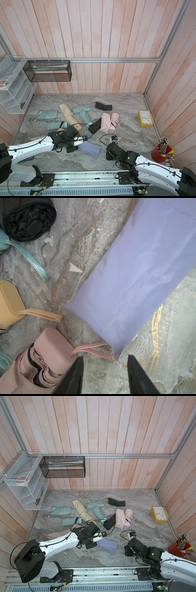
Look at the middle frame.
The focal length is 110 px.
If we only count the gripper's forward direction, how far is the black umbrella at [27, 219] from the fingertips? 0.079 m
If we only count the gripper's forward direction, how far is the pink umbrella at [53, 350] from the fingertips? 0.026 m
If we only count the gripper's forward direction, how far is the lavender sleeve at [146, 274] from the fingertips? 0.036 m
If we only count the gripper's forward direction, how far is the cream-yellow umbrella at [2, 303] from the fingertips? 0.054 m
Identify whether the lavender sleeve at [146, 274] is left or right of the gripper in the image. right
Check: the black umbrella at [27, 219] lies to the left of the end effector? yes
